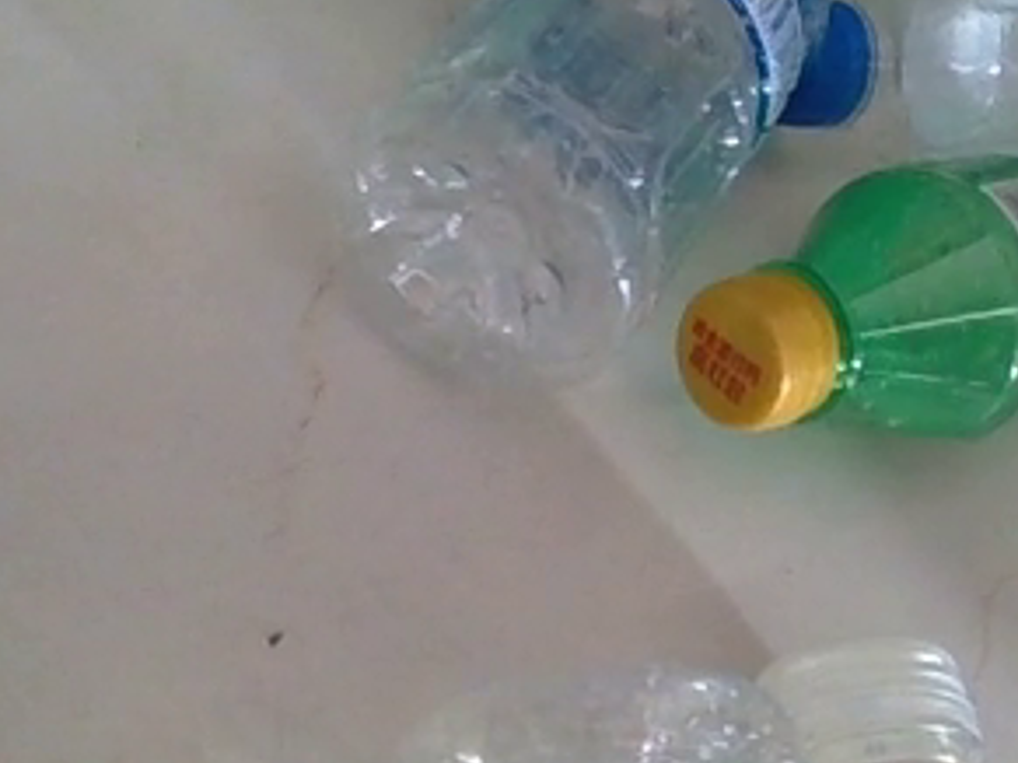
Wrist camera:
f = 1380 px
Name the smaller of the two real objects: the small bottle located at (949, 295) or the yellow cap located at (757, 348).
yellow cap
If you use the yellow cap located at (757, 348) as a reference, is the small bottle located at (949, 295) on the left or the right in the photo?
right
